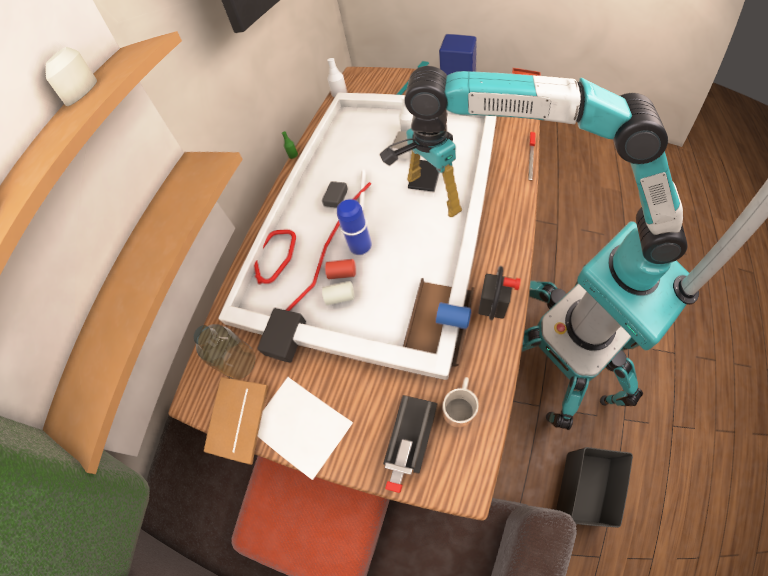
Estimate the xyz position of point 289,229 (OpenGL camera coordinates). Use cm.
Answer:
(-30.0, 18.6, -121.5)

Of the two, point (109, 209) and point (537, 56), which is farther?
point (537, 56)

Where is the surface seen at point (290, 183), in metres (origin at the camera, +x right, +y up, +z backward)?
(-0.319, 0.357, -1.286)

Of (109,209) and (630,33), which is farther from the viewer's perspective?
(630,33)

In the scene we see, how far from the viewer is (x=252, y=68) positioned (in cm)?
154.8

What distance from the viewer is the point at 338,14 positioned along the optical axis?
2158 mm

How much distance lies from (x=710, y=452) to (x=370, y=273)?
1814mm

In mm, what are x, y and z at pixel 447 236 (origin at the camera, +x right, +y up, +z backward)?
(188, 152, -1148)

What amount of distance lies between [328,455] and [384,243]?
0.620 metres

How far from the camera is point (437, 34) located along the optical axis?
216.4cm

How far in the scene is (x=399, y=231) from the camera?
1.178m

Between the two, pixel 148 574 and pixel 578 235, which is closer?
pixel 148 574

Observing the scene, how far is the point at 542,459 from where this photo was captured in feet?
4.823

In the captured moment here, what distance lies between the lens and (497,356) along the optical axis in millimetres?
974

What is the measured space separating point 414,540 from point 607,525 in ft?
2.449

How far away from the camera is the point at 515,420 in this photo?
5.147ft

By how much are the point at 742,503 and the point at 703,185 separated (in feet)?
6.605

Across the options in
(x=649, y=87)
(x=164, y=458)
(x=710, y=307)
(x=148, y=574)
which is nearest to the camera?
(x=148, y=574)

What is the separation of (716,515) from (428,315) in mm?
1764

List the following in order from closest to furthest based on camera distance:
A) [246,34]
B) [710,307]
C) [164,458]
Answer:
[164,458], [246,34], [710,307]

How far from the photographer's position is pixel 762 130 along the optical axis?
7.312 ft

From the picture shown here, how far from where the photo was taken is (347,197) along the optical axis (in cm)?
127.1

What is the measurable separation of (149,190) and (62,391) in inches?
24.66
